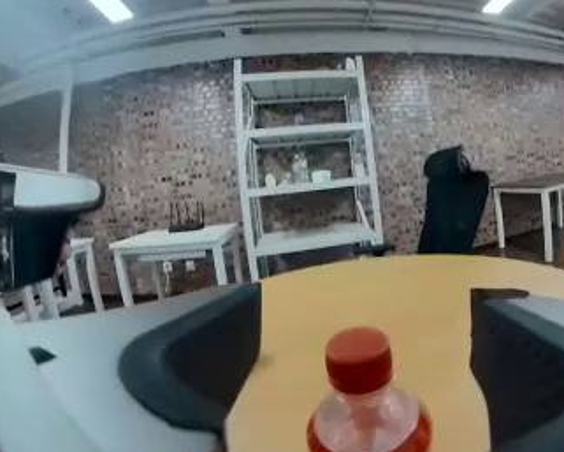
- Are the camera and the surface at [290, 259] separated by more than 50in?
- yep
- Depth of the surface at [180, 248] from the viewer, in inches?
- about 69.5in
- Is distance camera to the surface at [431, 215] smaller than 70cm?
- nope
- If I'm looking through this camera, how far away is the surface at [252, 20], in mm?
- about 1872mm
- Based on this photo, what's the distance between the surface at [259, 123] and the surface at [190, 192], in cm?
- about 88.3cm
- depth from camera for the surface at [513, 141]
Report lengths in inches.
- about 81.1in
